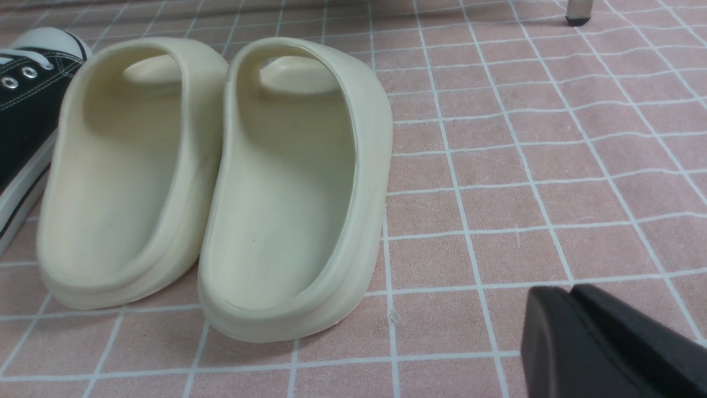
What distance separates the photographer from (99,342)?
0.263 m

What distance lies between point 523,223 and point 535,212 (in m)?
0.012

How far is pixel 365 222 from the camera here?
0.272m

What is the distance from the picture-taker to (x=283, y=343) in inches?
10.06

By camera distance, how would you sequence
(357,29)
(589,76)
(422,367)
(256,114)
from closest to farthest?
(422,367)
(256,114)
(589,76)
(357,29)

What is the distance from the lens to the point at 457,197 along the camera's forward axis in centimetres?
32.3

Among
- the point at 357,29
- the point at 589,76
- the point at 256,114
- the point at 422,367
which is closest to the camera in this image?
the point at 422,367

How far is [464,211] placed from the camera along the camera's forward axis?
31.3 cm

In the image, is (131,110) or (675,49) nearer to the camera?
(131,110)

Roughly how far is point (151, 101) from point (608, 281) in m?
0.334

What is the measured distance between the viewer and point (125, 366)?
252mm

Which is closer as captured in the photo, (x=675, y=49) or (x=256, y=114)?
(x=256, y=114)

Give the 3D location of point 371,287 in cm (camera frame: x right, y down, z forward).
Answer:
(0.4, 4.4, 27.6)

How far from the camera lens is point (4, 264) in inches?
12.11

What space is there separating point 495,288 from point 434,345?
0.049 m

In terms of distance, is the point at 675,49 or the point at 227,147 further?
the point at 675,49

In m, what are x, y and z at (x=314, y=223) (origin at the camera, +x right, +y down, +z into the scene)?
(-0.029, 0.009, 0.289)

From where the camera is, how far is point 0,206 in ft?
1.023

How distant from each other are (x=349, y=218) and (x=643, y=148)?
0.718 ft

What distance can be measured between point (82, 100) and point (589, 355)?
1.135 feet

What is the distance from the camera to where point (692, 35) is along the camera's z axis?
44.5 centimetres

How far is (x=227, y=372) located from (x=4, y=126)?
0.786 ft

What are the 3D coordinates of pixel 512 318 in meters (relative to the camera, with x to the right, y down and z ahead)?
(0.076, 0.056, 0.258)
